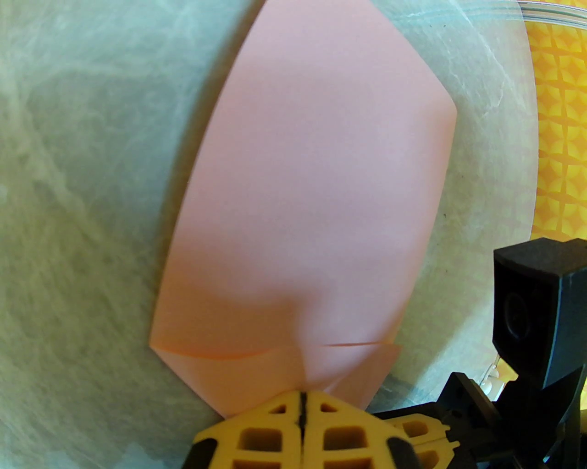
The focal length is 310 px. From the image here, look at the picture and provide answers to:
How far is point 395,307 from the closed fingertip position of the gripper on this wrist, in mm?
56

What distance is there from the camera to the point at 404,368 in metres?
0.143

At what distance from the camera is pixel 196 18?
0.045 metres

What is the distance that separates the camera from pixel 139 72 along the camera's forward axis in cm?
4.2

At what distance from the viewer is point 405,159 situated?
0.310 feet

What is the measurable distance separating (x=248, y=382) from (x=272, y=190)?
50 mm

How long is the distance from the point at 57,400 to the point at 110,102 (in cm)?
6.1

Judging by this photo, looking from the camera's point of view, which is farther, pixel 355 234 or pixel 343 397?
pixel 343 397

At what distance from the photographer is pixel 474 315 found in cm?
21.8

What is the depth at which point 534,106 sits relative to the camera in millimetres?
304

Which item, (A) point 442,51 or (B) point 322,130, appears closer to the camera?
(B) point 322,130

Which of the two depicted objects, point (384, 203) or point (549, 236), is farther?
point (549, 236)

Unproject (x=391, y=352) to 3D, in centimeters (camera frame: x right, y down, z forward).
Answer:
(4.4, 4.7, 12.5)

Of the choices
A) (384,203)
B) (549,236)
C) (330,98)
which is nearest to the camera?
(330,98)

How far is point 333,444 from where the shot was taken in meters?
0.071

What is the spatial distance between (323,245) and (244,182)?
0.029 m

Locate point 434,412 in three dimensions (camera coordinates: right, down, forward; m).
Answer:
(0.062, 0.073, 0.109)

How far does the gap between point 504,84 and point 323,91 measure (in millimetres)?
217

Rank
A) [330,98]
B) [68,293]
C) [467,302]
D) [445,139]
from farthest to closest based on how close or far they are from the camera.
[467,302]
[445,139]
[330,98]
[68,293]

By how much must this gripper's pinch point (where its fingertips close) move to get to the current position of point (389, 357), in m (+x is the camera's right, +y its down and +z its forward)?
(0.048, 0.004, 0.034)

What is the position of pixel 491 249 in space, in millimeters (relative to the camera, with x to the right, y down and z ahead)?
(157, 3, 204)

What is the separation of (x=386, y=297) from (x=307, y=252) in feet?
0.153

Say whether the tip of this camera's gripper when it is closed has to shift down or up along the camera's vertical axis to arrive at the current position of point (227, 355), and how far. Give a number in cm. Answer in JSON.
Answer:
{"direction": "up", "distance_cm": 1.9}

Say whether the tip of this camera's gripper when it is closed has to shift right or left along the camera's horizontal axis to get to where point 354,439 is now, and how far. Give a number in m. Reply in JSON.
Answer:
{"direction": "right", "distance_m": 0.022}

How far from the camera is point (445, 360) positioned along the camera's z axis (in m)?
0.196

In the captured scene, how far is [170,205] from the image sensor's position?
5.4cm
